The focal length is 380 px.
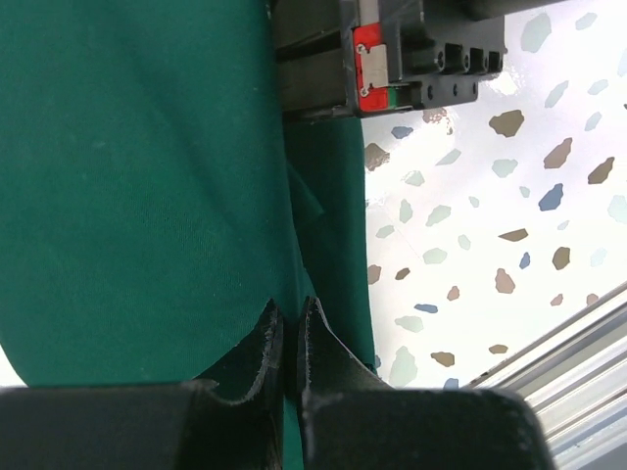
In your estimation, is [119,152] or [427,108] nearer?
[427,108]

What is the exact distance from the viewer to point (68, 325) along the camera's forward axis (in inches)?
8.59

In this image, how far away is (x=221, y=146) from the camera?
16.0cm

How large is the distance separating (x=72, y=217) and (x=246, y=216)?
102 mm

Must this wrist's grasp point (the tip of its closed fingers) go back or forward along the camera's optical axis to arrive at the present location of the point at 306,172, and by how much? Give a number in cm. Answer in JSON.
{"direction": "forward", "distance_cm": 5.0}

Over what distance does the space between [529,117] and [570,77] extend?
0.03 meters

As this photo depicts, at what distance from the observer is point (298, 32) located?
125mm

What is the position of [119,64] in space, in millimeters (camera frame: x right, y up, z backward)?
(-89, 77, -167)

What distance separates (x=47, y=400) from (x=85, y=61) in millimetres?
187

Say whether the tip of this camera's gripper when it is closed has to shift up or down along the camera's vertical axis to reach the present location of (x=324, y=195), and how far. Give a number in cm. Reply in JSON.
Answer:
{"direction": "up", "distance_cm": 4.7}

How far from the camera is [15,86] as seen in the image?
17.9 centimetres

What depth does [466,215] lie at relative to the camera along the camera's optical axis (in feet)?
0.77

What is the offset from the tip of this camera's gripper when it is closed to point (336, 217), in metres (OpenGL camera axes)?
(0.017, 0.035, -0.056)

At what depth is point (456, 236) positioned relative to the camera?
0.778 ft

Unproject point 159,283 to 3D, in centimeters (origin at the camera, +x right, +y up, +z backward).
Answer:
(-8.3, -2.4, -19.7)

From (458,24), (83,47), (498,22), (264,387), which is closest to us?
(264,387)

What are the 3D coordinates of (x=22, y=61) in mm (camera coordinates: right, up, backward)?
(-138, 82, -175)

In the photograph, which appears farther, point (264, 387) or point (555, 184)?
point (555, 184)

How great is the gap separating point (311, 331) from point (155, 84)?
5.09 inches

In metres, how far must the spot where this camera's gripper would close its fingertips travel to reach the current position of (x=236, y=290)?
0.05

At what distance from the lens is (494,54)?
0.13 metres

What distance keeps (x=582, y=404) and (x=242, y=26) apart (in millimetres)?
340

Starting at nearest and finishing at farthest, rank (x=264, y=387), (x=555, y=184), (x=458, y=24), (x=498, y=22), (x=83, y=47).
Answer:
(x=264, y=387) < (x=458, y=24) < (x=498, y=22) < (x=83, y=47) < (x=555, y=184)

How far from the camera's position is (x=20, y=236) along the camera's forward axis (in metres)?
0.20

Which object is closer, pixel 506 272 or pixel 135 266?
pixel 135 266

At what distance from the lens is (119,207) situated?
18.9cm
